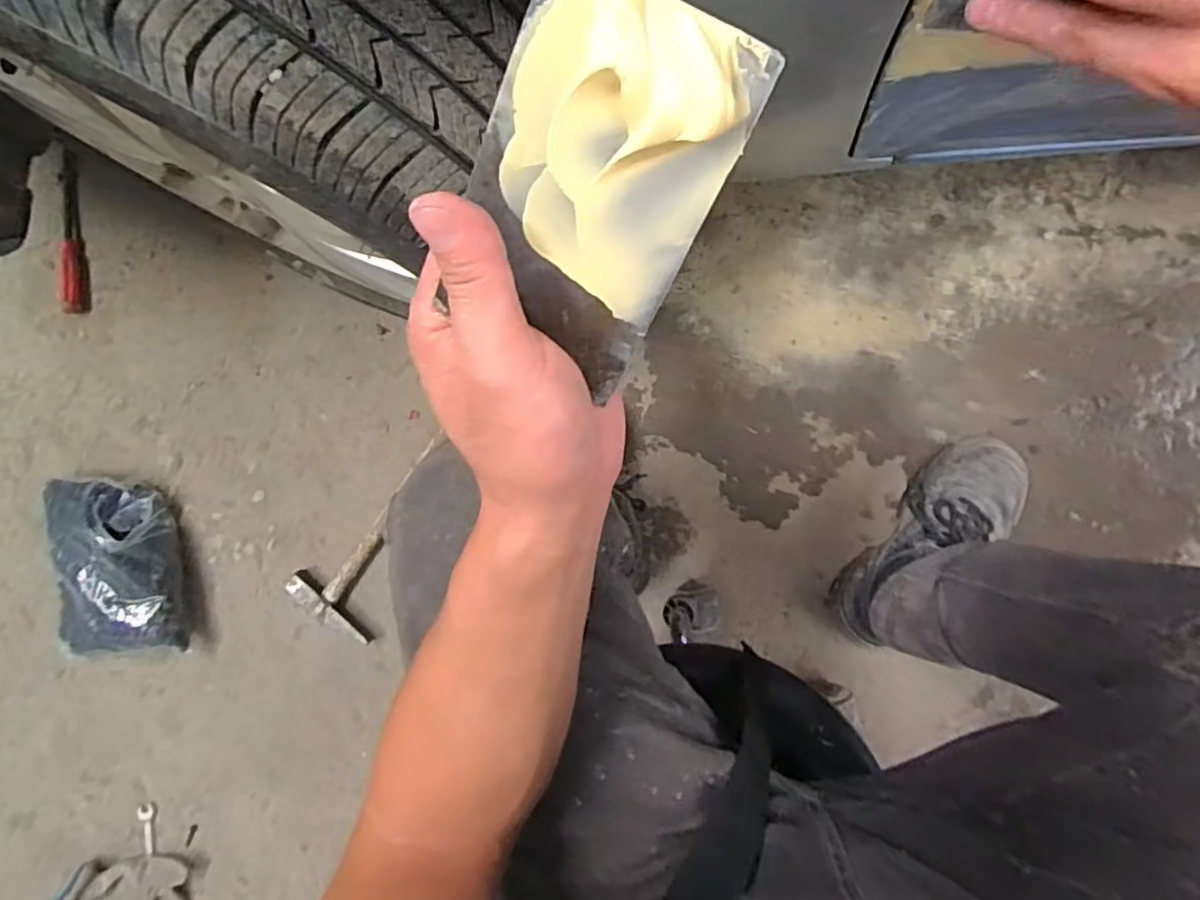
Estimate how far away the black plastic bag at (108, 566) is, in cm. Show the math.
Endpoints: (116, 479), (116, 653)
True size: about 22.3 cm
Size in pixels = 653 - 479 = 174 px
Focal length: about 630 px
Depth = focal length * true size / size in pixels = 630 * 22.3 / 174 = 80.7 cm
